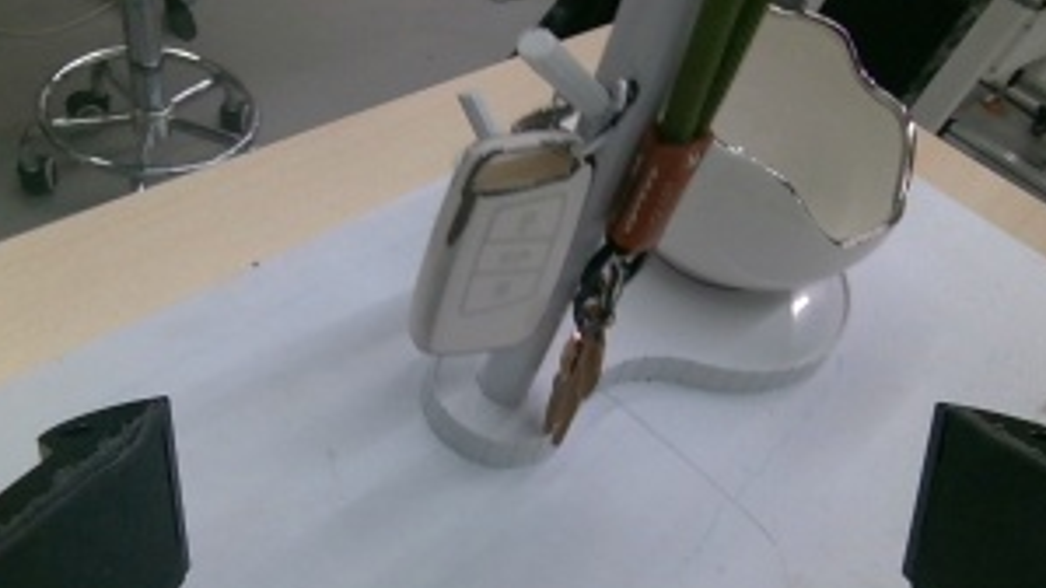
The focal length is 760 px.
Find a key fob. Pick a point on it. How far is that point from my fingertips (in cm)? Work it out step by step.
Where the fingertips would meet: pixel (533, 439), depth ≈ 11.4 cm
Key fob: pixel (523, 176), depth ≈ 18.5 cm
Forward = object depth - fingertip depth = 18.5 - 11.4 = 7.1 cm
Right of the fingertips ≈ 0.3 cm
Down from the fingertips ≈ -5.9 cm
Straight-line distance = √(forward² + right² + down²) = √(7.1² + 0.3² + (-5.9)²) = 9.2 cm
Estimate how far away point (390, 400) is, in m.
0.288
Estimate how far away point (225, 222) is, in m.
0.354
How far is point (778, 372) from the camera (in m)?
0.328
